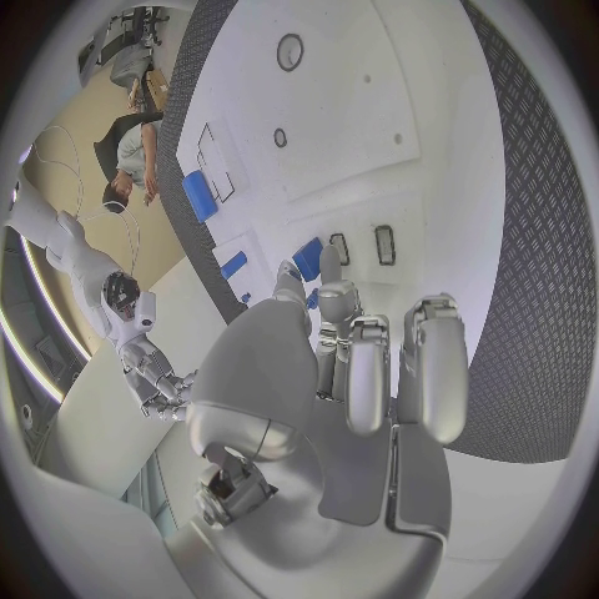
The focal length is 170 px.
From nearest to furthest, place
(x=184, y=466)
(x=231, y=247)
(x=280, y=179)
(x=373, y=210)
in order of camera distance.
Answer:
(x=373, y=210) < (x=280, y=179) < (x=231, y=247) < (x=184, y=466)

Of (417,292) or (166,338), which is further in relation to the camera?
(166,338)

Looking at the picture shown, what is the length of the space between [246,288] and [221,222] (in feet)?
0.319

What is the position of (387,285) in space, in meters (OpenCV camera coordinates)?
(0.066, -0.011, 0.123)

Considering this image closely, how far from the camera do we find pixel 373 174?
0.087m

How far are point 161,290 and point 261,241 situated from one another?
4.570 ft

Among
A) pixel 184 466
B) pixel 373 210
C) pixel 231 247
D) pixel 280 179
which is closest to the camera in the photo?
pixel 373 210

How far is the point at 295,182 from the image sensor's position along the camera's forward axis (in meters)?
0.120

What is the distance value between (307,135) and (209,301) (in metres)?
1.596

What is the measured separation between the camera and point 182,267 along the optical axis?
3.944 feet

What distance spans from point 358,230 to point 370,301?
0.057m

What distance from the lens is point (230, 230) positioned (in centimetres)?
23.4

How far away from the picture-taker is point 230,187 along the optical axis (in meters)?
0.150

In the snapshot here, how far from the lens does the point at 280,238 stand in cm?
17.4

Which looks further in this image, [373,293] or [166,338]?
[166,338]

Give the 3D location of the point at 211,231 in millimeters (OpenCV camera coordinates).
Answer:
(-172, -107, 281)

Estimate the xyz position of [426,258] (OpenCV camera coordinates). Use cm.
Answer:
(8.1, -2.3, 9.4)

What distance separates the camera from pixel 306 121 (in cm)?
8.6

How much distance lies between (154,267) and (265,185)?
57.33 inches

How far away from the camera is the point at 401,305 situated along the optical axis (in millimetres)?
126

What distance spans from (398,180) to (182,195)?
0.420 metres

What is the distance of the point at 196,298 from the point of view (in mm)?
1334
